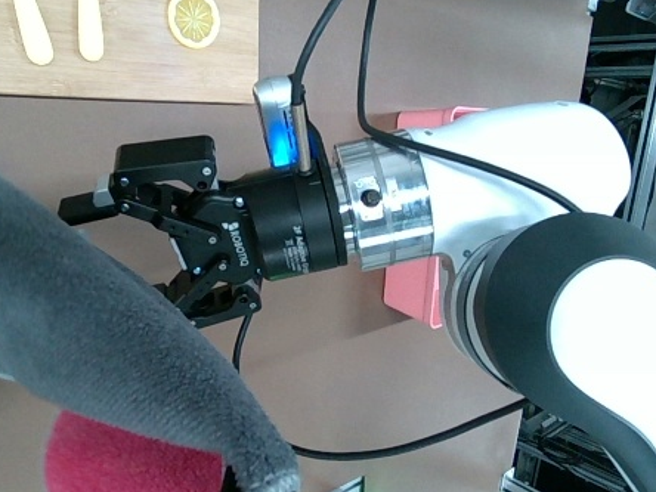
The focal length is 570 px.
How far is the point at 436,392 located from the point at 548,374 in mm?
844

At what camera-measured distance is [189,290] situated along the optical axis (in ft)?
1.175

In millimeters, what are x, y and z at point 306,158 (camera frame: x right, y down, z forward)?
(-13, -53, 351)

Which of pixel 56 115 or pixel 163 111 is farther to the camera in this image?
pixel 163 111

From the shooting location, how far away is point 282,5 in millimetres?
674

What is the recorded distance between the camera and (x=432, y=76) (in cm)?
90.0

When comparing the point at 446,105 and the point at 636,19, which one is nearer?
the point at 446,105

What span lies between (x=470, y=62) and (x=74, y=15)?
25.77 inches

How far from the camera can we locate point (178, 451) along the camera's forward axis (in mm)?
157

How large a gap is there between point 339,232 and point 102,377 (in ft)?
0.725

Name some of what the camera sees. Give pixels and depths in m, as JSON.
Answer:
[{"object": "cloth", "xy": [65, 313], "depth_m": 0.157}]

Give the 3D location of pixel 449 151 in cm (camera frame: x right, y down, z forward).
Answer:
(7.3, -5.6, 35.3)

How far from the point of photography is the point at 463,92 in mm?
965

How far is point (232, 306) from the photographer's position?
37.4 cm

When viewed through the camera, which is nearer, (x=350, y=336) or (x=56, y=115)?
(x=56, y=115)

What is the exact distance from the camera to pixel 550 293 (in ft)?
0.960

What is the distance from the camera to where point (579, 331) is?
0.291 metres

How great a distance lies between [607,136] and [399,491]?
90.3 centimetres
